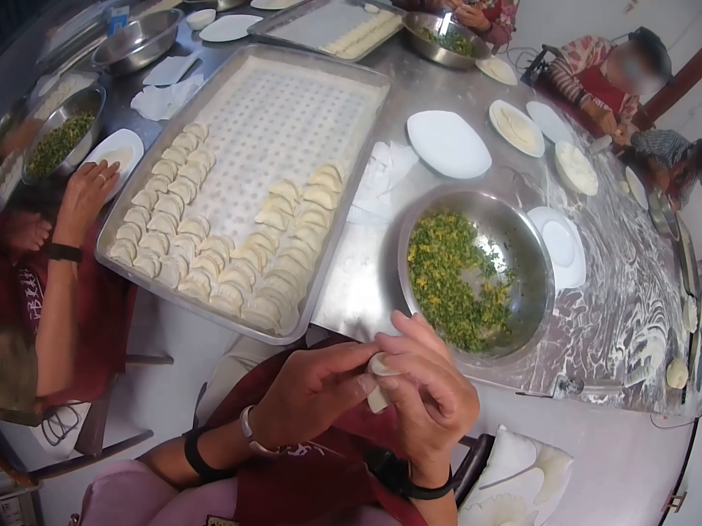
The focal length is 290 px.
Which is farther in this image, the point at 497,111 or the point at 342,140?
the point at 497,111

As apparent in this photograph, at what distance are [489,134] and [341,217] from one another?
46.7 centimetres

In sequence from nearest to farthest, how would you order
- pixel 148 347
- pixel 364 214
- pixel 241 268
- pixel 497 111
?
1. pixel 241 268
2. pixel 364 214
3. pixel 497 111
4. pixel 148 347

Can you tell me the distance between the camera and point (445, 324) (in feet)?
1.376

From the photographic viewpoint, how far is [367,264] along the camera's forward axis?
479mm

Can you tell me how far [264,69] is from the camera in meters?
0.547

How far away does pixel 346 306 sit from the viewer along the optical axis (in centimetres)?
47.4

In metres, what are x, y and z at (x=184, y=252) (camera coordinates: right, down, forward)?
(-0.261, -0.017, 0.405)

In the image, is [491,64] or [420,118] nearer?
[420,118]

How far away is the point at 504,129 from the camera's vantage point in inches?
24.15

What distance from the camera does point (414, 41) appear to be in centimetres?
68.3

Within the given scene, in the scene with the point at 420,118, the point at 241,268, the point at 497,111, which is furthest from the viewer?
the point at 497,111

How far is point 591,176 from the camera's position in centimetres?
57.8

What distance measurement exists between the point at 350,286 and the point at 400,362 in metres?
0.271

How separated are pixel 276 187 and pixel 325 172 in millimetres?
84

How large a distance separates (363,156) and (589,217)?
65.4 cm

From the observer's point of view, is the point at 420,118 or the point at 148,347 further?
the point at 148,347

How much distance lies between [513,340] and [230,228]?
48.4 cm

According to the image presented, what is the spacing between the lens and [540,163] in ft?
2.044

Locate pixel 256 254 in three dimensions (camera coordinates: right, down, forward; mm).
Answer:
(-138, -12, 410)

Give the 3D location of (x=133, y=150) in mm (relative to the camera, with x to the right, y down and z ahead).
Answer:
(-441, -225, 437)

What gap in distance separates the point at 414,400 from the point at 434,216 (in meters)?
0.317

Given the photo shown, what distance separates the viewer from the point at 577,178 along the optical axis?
21.89 inches
